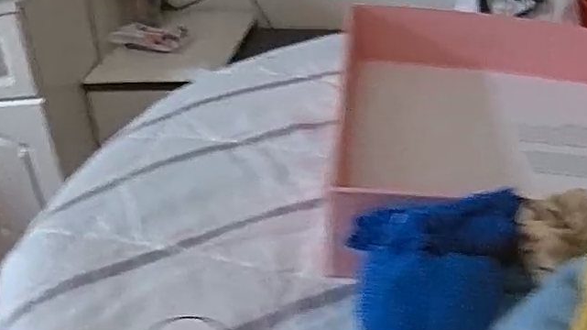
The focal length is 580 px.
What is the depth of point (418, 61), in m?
0.423
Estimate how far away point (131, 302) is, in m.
0.244
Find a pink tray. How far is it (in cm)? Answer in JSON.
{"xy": [453, 101], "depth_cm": 38.1}
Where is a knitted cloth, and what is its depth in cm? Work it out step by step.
Position in the image: (433, 271)
Edges: (357, 301), (504, 290)
Size in the image = sqrt((504 - 357)^2 + (301 - 290)^2) = 147 px
Real size: about 5.4 cm
Distance from the camera = focal length * real size / size in the image = 580 * 5.4 / 147 = 21.3 cm
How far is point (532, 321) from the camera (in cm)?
18.8
